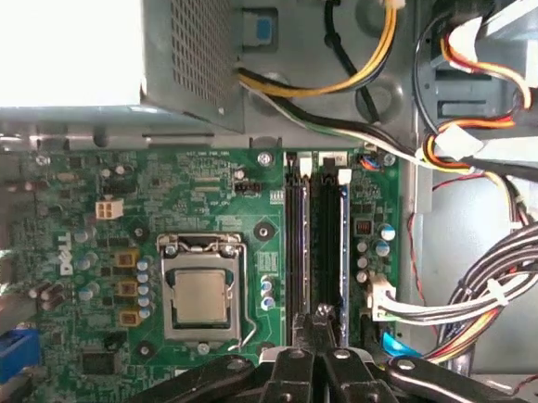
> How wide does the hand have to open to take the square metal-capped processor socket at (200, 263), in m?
0.05
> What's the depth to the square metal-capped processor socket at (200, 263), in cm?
22
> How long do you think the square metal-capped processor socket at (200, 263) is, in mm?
66
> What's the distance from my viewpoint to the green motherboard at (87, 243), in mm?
222
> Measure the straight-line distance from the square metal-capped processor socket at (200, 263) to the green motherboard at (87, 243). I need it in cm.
7
